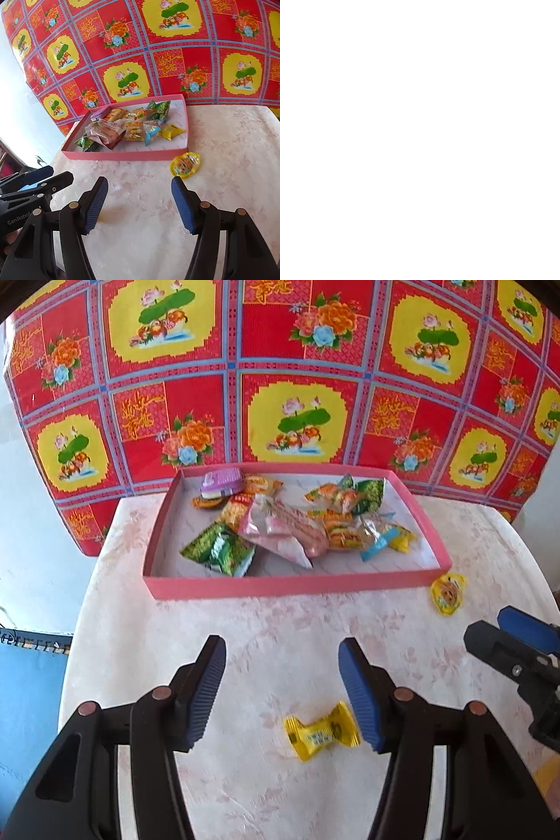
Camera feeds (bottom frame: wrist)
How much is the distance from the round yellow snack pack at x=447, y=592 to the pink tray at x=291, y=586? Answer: Close to 5.9 in.
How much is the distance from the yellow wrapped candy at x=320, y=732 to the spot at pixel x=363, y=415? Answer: Close to 12.6 in.
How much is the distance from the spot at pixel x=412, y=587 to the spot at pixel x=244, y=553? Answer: Close to 6.5 in.
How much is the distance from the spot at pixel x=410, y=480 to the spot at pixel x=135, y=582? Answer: Close to 14.9 in.
